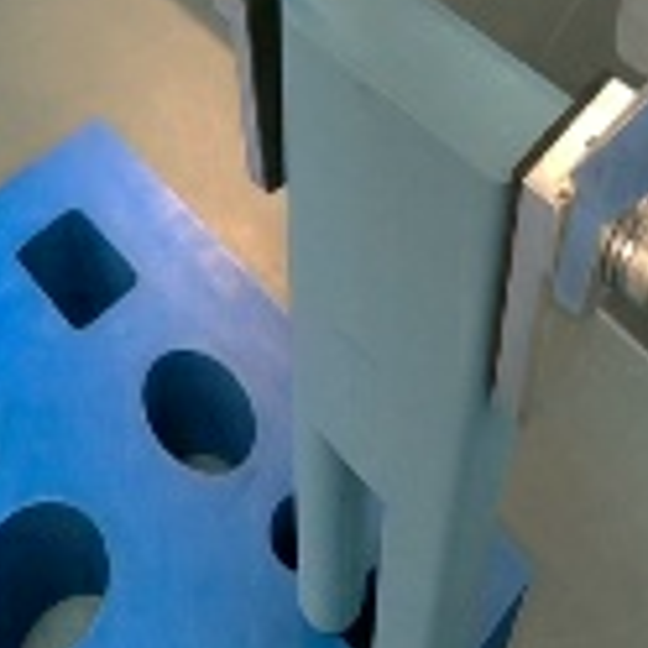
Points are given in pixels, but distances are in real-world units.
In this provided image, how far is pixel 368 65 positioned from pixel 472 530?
73mm

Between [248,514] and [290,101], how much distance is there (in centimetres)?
14.6

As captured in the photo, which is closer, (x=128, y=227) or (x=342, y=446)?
(x=342, y=446)

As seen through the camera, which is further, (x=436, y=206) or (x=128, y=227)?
(x=128, y=227)

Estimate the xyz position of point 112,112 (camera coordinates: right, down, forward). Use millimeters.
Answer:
(-109, -81, 435)

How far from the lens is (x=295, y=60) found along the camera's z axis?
0.430ft

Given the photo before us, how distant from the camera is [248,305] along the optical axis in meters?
0.306

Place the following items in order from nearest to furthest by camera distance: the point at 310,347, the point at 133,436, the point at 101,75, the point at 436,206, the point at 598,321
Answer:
the point at 436,206 < the point at 310,347 < the point at 133,436 < the point at 598,321 < the point at 101,75

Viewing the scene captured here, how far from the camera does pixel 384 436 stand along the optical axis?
0.505 ft

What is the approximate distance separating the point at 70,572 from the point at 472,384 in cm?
20.4

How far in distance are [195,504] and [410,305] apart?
0.149 metres

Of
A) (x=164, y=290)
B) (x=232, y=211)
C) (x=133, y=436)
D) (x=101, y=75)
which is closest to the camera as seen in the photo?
(x=133, y=436)

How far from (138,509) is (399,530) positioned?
0.124 meters

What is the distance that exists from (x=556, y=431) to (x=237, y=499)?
145 millimetres

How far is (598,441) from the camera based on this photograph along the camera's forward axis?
1.098 feet

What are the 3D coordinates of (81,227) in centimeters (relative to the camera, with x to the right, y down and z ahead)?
(-9.7, -2.8, 33.3)

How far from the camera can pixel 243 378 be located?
0.288 metres

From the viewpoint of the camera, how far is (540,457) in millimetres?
330

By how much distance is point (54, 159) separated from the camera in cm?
34.3

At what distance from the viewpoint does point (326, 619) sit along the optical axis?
0.232m

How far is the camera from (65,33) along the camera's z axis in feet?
1.532

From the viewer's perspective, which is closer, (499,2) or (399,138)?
(399,138)

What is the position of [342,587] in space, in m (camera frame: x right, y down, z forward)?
(0.005, 0.054, 0.218)
